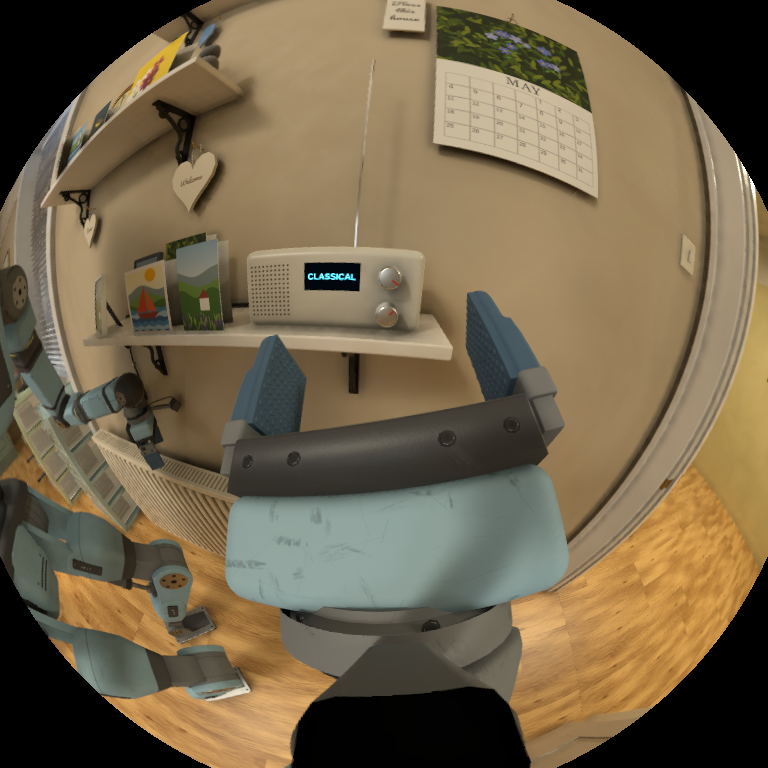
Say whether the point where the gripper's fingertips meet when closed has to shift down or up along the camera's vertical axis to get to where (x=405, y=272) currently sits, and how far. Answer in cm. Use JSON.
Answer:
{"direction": "up", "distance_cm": 8.9}

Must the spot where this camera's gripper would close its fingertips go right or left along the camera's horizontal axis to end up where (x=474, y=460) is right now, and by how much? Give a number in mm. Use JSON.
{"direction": "right", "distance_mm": 26}

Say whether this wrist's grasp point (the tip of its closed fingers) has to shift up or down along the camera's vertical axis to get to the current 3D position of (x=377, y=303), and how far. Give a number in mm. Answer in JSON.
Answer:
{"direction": "up", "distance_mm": 60}

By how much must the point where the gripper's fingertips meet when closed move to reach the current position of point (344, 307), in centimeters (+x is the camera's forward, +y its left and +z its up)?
(12.8, 3.7, 5.7)

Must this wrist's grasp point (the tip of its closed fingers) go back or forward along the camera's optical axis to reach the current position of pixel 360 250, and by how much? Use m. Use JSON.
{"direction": "forward", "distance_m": 0.101}

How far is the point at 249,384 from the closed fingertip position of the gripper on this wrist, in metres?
0.07

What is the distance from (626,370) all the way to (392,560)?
0.66m

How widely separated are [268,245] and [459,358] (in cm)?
36.3

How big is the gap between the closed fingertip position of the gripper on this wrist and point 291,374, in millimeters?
49

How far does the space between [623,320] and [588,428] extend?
0.27 metres

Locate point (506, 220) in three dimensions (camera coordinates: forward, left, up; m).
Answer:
(0.296, -0.185, 0.247)

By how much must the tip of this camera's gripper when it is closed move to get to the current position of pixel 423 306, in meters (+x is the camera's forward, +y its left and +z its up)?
(0.242, -0.064, 0.095)

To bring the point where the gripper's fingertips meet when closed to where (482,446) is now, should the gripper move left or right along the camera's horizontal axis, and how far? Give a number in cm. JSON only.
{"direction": "right", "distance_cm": 2.9}

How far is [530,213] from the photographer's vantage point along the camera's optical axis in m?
0.28

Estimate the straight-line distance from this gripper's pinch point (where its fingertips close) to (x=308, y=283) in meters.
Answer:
0.16

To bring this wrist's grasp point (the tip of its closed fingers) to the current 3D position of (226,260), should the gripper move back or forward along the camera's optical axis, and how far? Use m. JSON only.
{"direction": "forward", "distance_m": 0.121}

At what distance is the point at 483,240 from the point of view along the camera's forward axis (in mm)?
316

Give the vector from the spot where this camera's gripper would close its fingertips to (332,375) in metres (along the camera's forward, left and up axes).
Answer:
(0.304, 0.085, -0.009)

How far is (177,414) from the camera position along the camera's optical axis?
50.6 cm

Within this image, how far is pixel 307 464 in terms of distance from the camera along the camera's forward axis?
66mm
